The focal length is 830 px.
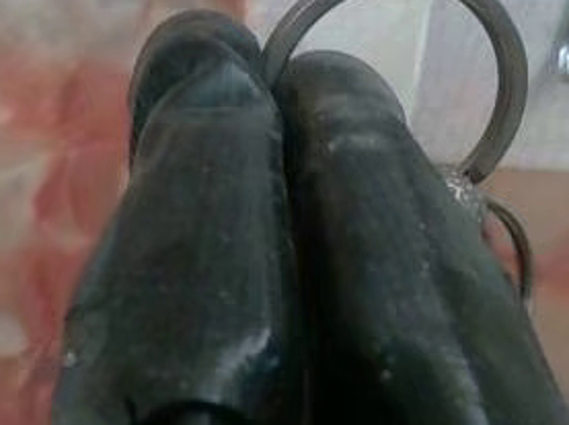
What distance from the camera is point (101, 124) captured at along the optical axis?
0.475ft

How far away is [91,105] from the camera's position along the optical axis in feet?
0.469

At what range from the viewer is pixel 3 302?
15.9 centimetres

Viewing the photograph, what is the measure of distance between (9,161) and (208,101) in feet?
0.249

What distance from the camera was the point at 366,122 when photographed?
0.260ft

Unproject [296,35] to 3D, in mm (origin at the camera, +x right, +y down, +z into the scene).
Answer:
(2, -28, 129)

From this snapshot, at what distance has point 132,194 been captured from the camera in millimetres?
67

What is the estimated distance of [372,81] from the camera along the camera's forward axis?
0.367 feet

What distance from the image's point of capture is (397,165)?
7.0 centimetres

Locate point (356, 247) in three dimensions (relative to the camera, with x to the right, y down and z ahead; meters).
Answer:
(0.005, 0.002, 0.062)

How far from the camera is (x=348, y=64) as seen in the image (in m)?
0.118

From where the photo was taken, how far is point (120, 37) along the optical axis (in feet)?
0.452

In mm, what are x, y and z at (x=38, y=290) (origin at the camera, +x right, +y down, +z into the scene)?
(-47, 15, 159)

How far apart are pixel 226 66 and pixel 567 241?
0.296ft
